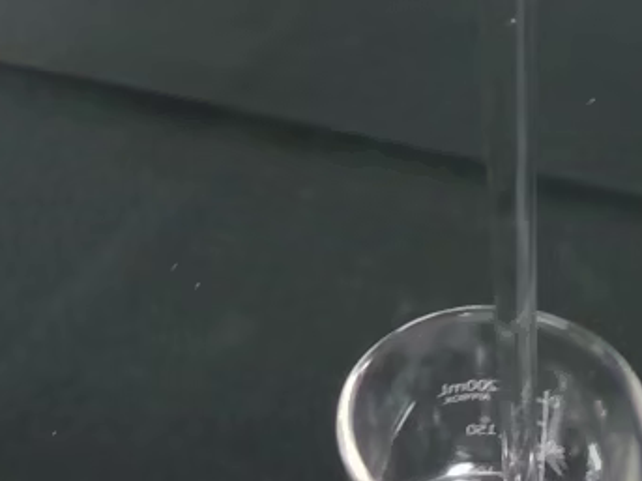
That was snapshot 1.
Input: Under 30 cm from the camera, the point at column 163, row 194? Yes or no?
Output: no
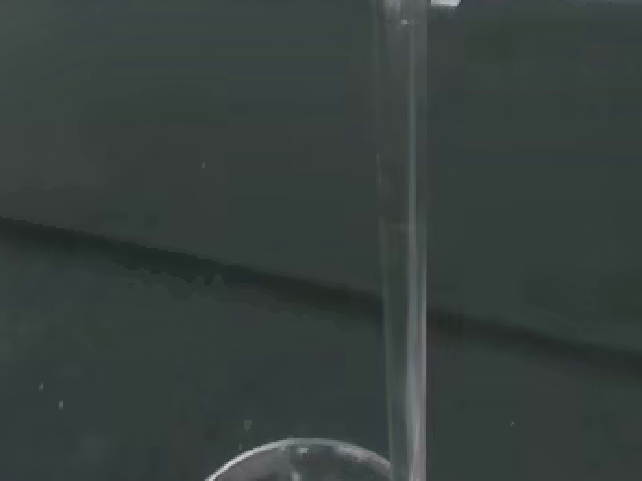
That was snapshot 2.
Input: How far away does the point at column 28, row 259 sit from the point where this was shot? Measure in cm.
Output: 54.1
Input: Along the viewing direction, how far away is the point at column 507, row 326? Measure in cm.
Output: 49.9
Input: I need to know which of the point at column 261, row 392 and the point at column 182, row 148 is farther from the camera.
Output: point at column 182, row 148
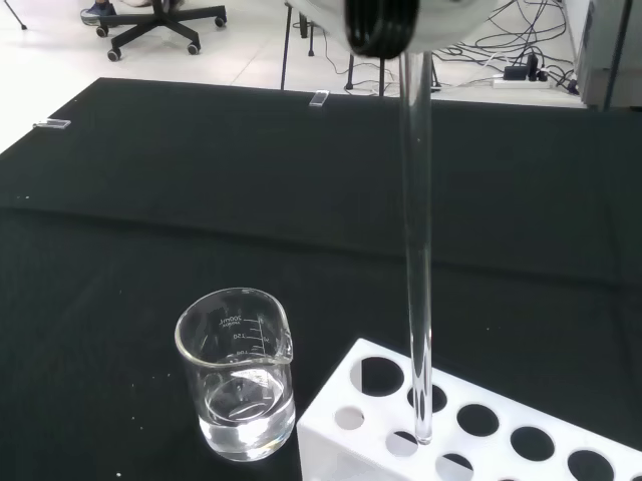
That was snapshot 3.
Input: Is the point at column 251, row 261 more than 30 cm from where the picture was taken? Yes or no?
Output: yes
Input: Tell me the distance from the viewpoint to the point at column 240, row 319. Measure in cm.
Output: 41.1
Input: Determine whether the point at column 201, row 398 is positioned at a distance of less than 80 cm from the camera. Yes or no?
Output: yes
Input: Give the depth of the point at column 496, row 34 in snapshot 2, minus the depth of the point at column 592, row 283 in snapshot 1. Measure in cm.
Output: 29.3
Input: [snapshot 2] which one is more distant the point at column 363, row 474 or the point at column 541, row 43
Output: point at column 541, row 43
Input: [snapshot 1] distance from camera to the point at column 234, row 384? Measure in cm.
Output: 39.1
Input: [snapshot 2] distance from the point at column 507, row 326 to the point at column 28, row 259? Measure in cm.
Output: 22.8
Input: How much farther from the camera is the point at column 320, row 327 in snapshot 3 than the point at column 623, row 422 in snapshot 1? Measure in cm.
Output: 25.0
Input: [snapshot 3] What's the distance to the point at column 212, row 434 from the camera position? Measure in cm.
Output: 40.0
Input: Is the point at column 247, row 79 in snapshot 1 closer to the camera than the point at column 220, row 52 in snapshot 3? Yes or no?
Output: yes
